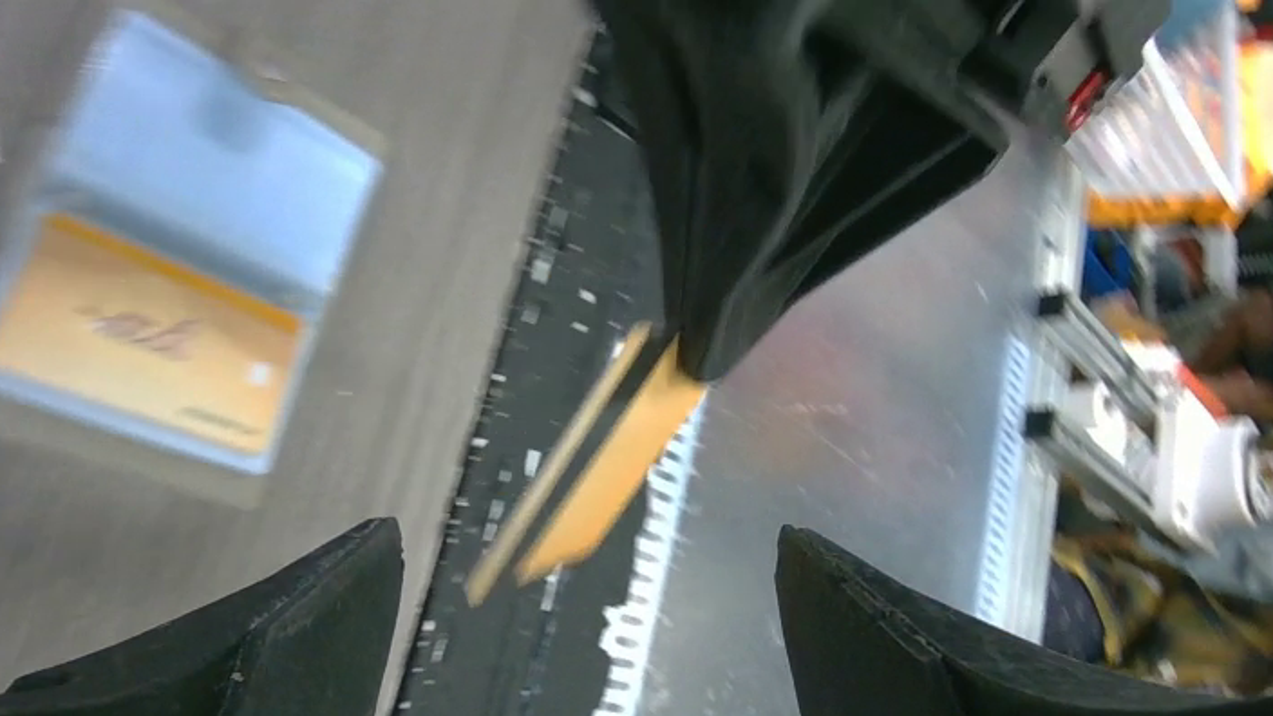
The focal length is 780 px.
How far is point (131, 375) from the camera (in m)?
0.254
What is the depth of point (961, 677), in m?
0.074
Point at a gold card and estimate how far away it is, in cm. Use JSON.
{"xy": [122, 329], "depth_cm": 25.4}
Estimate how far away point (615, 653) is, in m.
0.392
